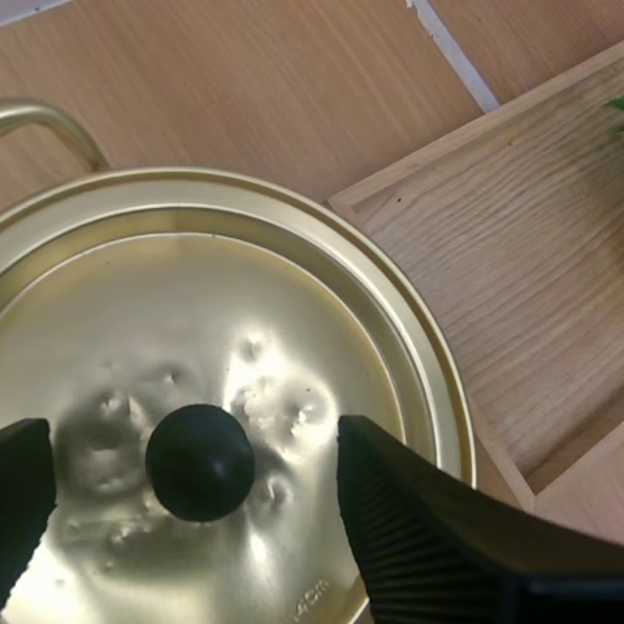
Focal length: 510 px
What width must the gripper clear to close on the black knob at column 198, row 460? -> approximately 1.0 inches
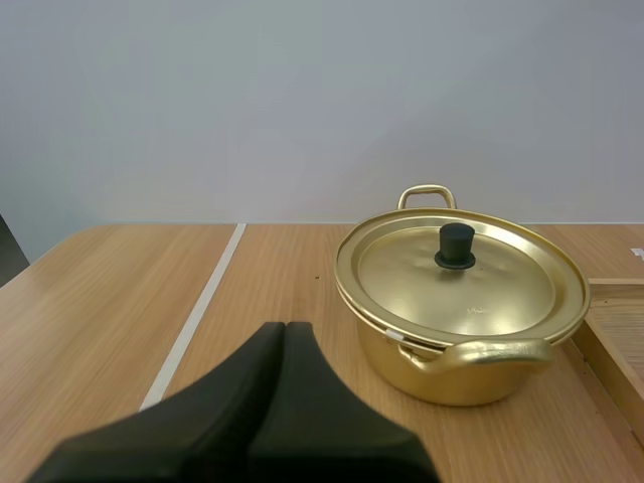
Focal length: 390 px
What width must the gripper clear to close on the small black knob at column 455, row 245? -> approximately 0.8 inches
